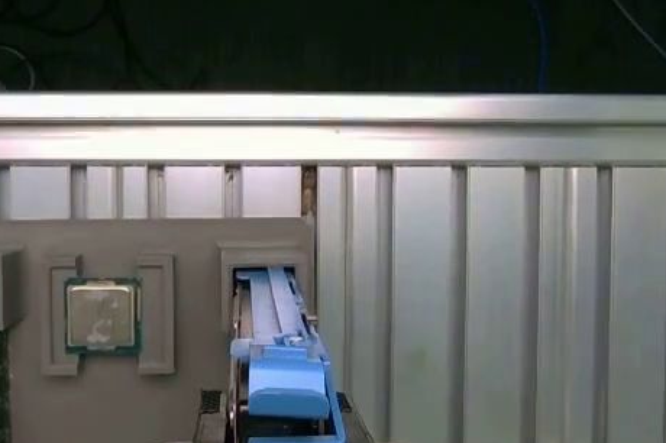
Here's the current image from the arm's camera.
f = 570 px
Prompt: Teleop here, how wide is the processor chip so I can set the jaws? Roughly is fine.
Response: 4 centimeters

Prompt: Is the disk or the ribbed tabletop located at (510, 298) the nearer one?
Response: the disk

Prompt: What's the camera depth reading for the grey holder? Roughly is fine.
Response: 29 centimeters

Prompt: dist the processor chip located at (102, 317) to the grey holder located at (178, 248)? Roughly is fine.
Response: 5 centimeters

